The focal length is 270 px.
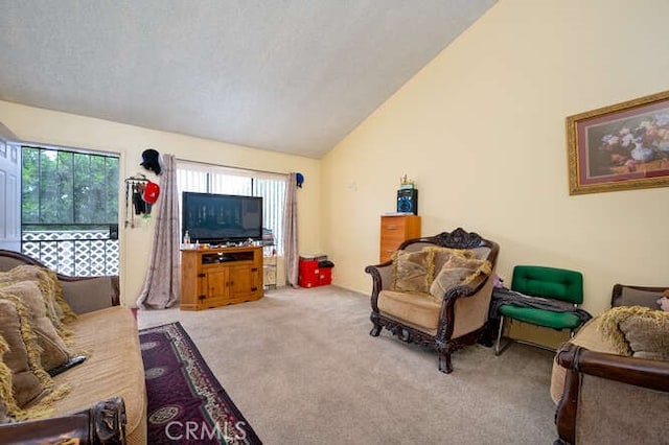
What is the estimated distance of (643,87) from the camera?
82.1 inches

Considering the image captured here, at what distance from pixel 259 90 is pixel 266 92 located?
8 cm

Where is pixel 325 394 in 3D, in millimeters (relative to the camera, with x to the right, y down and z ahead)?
(-60, 1161, 1801)

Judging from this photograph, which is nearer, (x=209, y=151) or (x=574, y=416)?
(x=574, y=416)

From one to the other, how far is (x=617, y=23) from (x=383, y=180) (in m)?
2.69

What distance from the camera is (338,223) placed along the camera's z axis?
5.01 m

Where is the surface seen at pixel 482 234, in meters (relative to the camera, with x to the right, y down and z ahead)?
(1.67, 0.14, 3.02)

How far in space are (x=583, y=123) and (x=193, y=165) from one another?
4.65m

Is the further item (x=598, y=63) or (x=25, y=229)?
(x=25, y=229)

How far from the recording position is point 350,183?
473cm

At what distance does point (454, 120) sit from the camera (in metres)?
3.28

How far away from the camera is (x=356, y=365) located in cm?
218

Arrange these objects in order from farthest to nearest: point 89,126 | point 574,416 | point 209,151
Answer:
point 209,151 > point 89,126 > point 574,416

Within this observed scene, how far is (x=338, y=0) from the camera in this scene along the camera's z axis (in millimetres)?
2523

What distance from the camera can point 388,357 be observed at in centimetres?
231

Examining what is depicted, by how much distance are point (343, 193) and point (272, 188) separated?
1.32 meters

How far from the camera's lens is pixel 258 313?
11.2 feet

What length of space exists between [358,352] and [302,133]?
3402 millimetres

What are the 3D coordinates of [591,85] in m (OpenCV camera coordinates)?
(2.23, -1.19, 2.32)

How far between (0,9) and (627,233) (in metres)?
5.27

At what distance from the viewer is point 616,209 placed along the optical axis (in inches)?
86.9

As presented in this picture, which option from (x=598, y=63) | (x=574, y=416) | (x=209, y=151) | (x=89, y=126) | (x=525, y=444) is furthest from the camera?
(x=209, y=151)

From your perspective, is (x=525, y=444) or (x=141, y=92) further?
(x=141, y=92)
